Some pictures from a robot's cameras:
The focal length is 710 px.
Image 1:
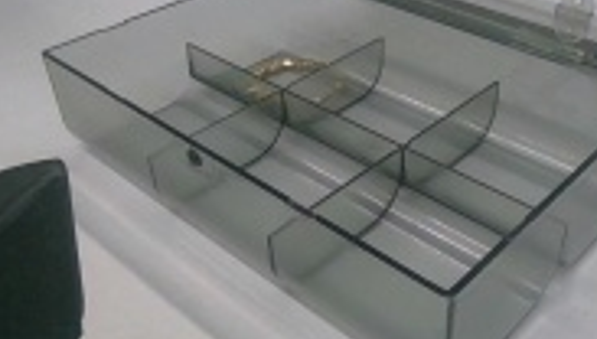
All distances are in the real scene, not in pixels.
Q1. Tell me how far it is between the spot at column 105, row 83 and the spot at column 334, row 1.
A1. 4.2 inches

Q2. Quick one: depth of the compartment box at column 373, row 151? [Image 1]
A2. 10.1 inches

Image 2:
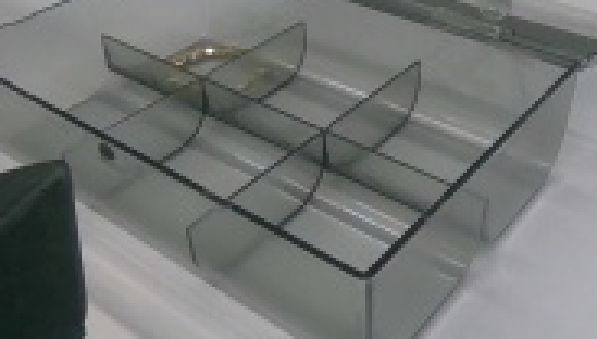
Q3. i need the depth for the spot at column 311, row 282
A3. 6.8 inches

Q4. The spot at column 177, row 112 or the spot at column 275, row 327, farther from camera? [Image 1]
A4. the spot at column 177, row 112

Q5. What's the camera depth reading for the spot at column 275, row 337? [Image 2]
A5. 7.9 inches

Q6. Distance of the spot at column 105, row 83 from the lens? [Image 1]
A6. 11.2 inches

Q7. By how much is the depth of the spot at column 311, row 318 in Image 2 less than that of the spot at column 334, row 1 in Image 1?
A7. 5.2 inches

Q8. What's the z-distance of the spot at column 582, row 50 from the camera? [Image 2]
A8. 12.5 inches

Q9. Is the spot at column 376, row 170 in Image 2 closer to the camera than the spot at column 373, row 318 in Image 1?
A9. no

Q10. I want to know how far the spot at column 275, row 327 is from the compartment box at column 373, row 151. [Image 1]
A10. 3.1 inches

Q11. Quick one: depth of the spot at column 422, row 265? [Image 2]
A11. 7.1 inches

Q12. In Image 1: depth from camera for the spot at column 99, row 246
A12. 9.4 inches

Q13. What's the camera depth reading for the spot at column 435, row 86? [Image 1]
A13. 11.7 inches

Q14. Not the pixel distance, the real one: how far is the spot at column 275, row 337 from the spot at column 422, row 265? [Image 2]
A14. 1.9 inches

